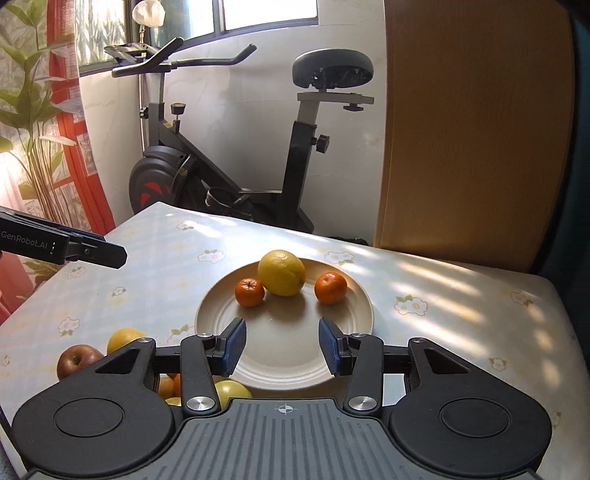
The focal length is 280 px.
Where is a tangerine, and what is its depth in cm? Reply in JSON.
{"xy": [330, 287], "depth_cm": 31.4}
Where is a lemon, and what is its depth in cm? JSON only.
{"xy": [281, 272], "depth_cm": 31.8}
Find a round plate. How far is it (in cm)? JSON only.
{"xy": [281, 355], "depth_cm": 27.6}
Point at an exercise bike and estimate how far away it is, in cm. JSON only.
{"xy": [175, 174], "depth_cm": 93.9}
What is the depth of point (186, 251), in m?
0.452
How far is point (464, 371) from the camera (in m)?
0.065
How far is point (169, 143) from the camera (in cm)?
89.7
